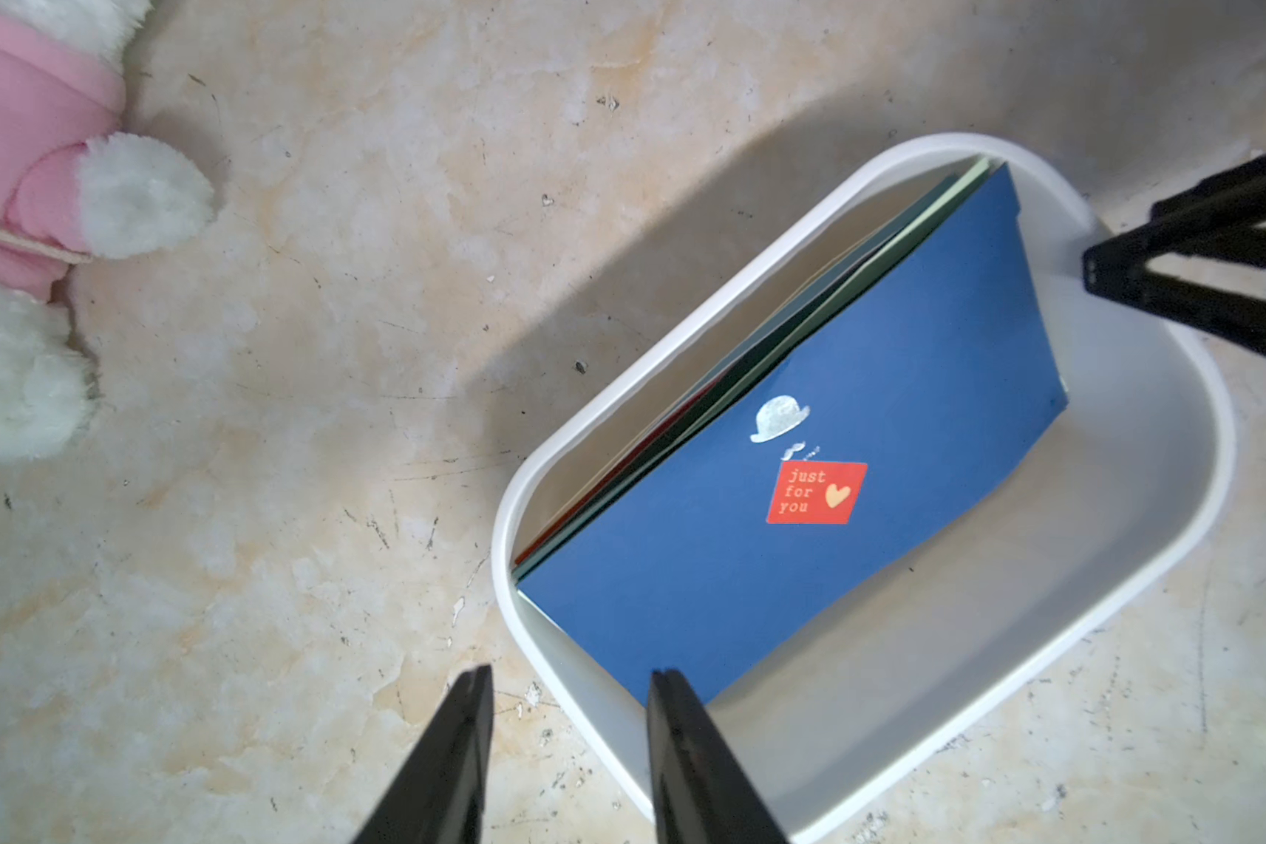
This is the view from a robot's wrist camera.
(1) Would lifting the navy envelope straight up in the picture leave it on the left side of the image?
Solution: no
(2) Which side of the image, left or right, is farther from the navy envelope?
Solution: left
